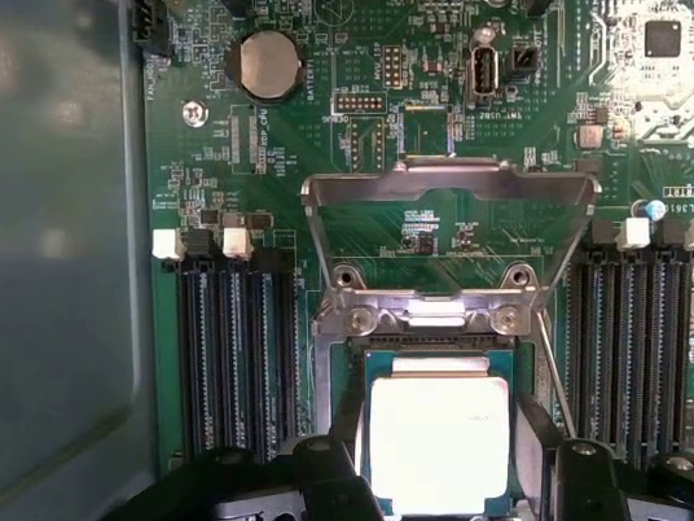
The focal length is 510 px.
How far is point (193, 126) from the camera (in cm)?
15.9
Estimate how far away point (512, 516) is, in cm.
16.2
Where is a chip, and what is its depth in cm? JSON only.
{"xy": [662, 35], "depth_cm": 15.6}
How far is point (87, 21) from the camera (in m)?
0.135
